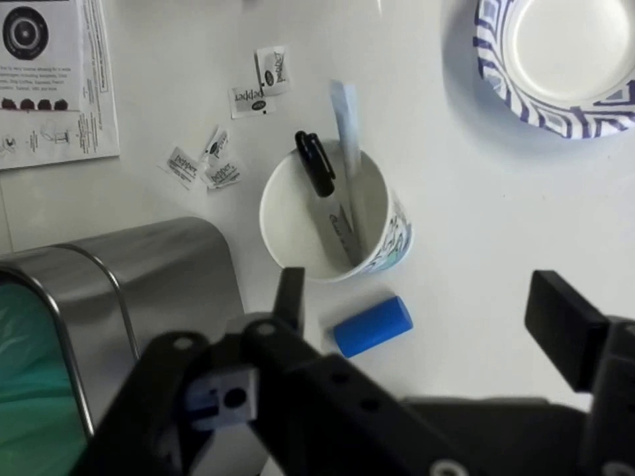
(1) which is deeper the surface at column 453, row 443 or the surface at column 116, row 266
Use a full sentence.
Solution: Between the surface at column 453, row 443 and the surface at column 116, row 266, the object deeper in the scene is the surface at column 116, row 266.
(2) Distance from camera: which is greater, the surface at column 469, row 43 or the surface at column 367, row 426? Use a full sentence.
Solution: As for the surface at column 469, row 43 and the surface at column 367, row 426, the farther away is the surface at column 469, row 43.
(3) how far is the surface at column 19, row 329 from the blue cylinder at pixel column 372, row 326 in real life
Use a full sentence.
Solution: Taking depth into account, the blue cylinder at pixel column 372, row 326 and the surface at column 19, row 329 are 0.246m apart.
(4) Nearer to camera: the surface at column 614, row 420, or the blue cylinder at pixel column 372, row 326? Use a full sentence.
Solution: In this photo, of the surface at column 614, row 420 and the blue cylinder at pixel column 372, row 326, the one closer to the camera is the surface at column 614, row 420.
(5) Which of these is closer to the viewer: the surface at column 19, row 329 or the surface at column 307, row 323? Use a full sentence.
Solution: When the surface at column 19, row 329 and the surface at column 307, row 323 are compared by distance to the camera, the closer is the surface at column 19, row 329.
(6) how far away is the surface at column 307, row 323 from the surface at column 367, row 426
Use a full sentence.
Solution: From the surface at column 367, row 426 to the surface at column 307, row 323 it is 0.354m.
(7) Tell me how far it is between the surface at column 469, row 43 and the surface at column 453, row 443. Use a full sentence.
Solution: A string stretched from the surface at column 469, row 43 to the surface at column 453, row 443 would measure 0.362m.
